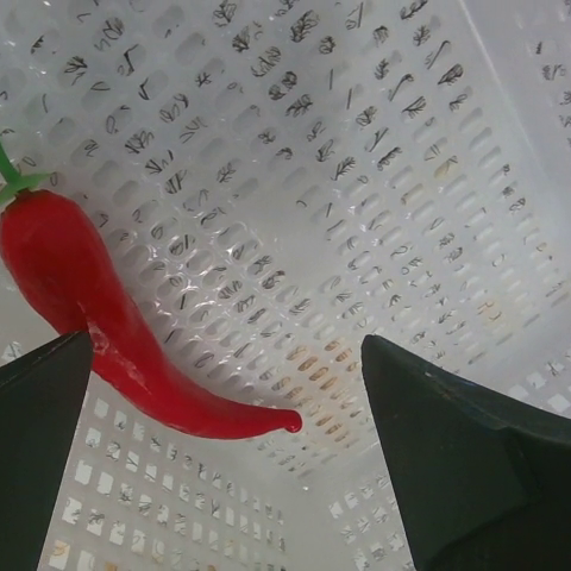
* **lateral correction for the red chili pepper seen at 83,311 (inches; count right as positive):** -2
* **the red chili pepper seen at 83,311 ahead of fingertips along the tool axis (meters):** 0.01
